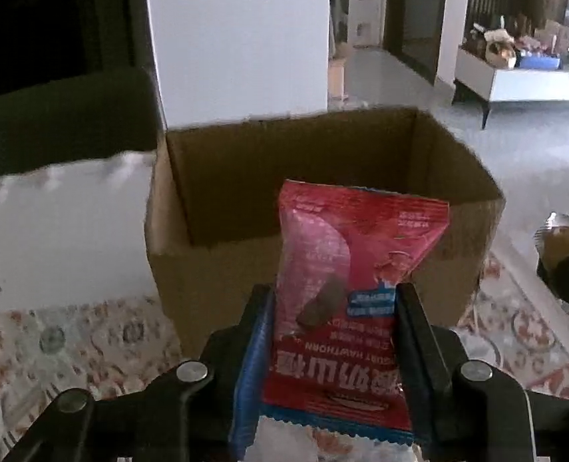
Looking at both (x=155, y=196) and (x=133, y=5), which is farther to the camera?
(x=133, y=5)

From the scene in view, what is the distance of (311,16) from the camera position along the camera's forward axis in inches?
48.06

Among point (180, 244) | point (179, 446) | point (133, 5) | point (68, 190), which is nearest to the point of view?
point (179, 446)

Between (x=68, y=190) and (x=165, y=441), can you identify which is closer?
(x=165, y=441)

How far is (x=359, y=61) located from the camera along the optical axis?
2989mm

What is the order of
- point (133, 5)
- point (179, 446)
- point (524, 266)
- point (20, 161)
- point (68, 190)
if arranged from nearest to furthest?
point (179, 446) < point (524, 266) < point (68, 190) < point (20, 161) < point (133, 5)

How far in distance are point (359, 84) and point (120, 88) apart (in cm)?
227.8

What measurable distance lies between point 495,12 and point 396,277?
262.4 centimetres

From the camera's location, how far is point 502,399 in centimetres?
6.9

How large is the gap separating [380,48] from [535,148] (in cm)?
183.1

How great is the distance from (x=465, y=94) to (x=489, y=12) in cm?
56.0

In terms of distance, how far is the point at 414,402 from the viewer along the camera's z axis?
0.281 feet

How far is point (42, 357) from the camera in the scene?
33.3cm

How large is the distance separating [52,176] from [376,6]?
3278 millimetres

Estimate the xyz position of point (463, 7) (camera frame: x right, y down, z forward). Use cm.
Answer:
(105.4, -133.3, 201.9)

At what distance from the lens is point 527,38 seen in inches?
75.59

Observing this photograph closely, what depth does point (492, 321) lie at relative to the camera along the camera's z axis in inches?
13.53

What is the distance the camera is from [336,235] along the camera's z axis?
4.84 inches

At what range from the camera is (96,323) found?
36.6cm

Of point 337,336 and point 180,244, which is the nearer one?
point 337,336

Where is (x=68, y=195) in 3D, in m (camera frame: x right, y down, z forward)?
(-0.310, -0.043, 0.527)

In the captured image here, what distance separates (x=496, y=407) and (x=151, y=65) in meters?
1.37

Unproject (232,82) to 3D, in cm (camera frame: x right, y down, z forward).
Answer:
(-18.5, -49.9, 132.1)
